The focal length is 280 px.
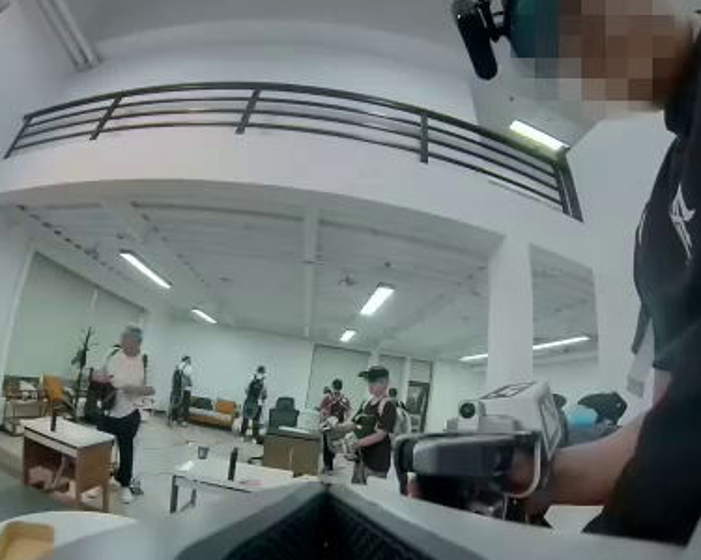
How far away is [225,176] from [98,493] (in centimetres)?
295.7

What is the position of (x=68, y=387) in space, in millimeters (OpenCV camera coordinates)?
(-4646, 1485, 3105)

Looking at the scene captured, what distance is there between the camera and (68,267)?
3.29 metres

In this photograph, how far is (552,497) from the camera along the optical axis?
0.19 metres

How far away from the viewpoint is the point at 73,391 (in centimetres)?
319.2

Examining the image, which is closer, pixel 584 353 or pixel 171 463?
pixel 171 463

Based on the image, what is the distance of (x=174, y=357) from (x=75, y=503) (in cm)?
395.4

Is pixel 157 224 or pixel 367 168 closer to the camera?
pixel 367 168

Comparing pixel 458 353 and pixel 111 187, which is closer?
pixel 111 187

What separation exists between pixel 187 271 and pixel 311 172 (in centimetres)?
303.7

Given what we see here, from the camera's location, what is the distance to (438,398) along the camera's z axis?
4.77 m

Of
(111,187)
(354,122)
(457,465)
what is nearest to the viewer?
(457,465)

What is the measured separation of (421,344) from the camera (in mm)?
5452

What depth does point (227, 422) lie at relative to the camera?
13.884 ft

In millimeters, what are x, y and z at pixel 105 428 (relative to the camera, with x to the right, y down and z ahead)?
(-2106, 1161, 1665)

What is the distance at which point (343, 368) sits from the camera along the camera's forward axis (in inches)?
196.68

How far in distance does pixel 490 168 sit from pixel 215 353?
4.93 meters

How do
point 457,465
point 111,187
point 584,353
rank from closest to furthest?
point 457,465, point 111,187, point 584,353

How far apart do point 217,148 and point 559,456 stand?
7.771ft

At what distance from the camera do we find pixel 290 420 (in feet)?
12.56

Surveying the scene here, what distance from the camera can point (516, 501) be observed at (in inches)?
7.15

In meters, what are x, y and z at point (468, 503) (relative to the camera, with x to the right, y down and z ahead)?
(0.097, 0.164, 0.166)

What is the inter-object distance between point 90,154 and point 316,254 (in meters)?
2.39
